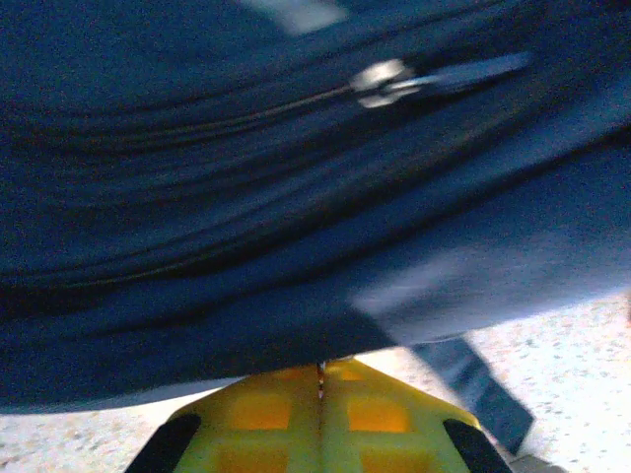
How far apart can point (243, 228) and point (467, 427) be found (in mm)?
91

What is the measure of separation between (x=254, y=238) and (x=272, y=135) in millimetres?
36

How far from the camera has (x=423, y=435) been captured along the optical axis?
0.059 metres

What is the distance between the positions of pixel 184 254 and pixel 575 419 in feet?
0.772

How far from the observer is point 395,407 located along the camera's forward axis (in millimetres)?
70

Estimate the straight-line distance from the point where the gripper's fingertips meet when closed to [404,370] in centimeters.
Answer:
12.1

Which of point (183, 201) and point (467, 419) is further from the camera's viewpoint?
point (183, 201)

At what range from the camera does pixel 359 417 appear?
0.071 meters

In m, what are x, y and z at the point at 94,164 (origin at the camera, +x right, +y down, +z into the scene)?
(-0.078, -0.025, 0.133)

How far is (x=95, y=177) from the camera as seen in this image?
13.4 centimetres

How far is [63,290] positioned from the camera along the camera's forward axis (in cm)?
13.2

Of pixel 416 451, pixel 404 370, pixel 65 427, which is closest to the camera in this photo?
pixel 416 451

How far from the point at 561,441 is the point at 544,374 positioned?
3.7cm

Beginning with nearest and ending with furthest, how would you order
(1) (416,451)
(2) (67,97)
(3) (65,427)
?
1. (1) (416,451)
2. (2) (67,97)
3. (3) (65,427)

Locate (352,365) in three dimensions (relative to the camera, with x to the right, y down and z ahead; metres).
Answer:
(0.008, 0.028, 0.084)

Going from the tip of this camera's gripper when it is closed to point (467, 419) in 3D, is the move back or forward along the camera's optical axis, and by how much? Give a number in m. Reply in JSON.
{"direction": "back", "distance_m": 0.030}

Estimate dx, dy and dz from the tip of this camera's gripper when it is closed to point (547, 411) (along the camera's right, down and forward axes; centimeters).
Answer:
(13.0, 6.5, 12.2)

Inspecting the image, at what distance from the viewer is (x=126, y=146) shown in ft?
0.434

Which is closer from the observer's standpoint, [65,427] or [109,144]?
[109,144]

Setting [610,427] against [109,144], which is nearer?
[109,144]

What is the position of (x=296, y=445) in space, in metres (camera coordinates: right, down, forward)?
(-0.003, 0.031, 0.056)

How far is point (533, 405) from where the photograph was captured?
0.214 m

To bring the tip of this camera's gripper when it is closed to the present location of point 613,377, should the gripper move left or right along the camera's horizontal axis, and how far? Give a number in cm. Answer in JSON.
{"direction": "right", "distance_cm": 18.0}

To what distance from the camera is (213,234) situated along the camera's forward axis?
130 millimetres

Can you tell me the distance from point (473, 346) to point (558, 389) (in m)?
0.061

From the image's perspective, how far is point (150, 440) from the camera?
0.058 metres
